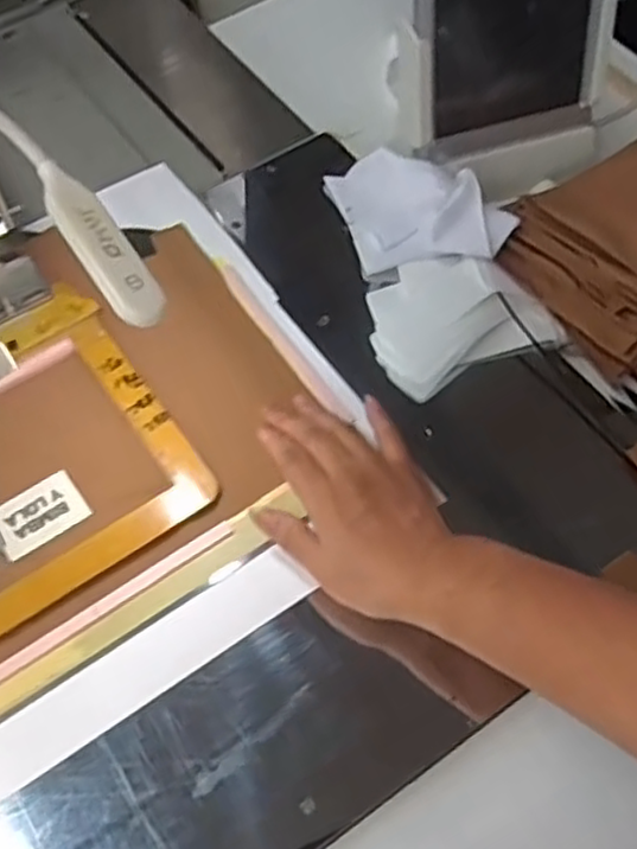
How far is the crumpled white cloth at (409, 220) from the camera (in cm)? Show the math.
Endpoints: (342, 218), (517, 218)
Actual size ≈ 13.6 cm
Size in the image = 517 − 342 = 175 px
Focal length ≈ 810 px
Depth = focal length × actual size ÷ size in the image = 810 × 13.6 ÷ 175 = 62.9 cm
